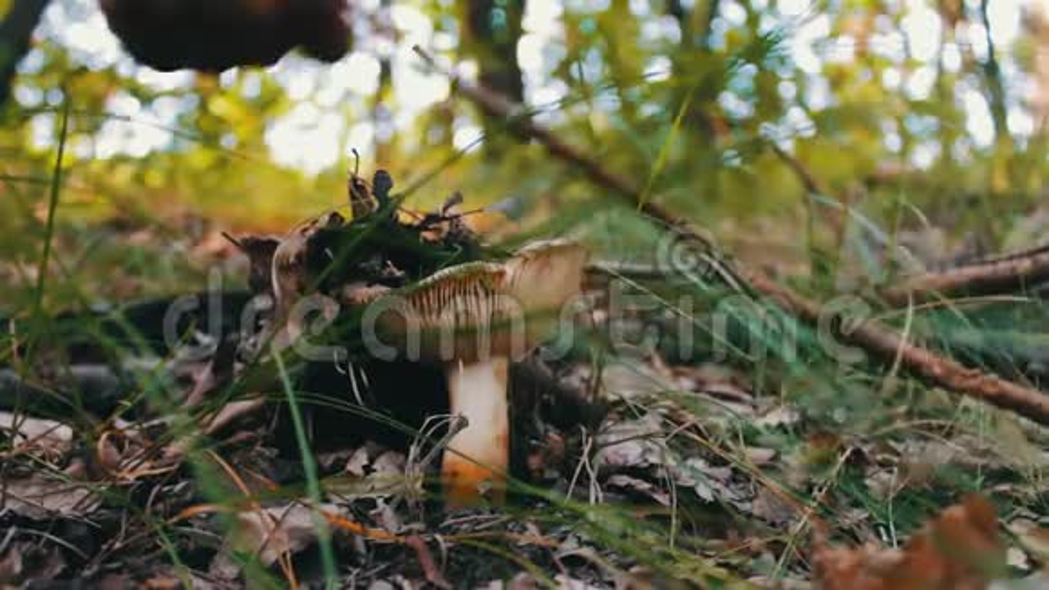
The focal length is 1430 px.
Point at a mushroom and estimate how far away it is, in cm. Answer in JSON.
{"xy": [481, 346], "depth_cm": 46.8}
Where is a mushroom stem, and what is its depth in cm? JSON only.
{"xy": [478, 433], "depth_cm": 47.1}
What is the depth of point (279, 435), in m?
0.492
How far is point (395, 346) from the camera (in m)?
0.470
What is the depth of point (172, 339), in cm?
64.0
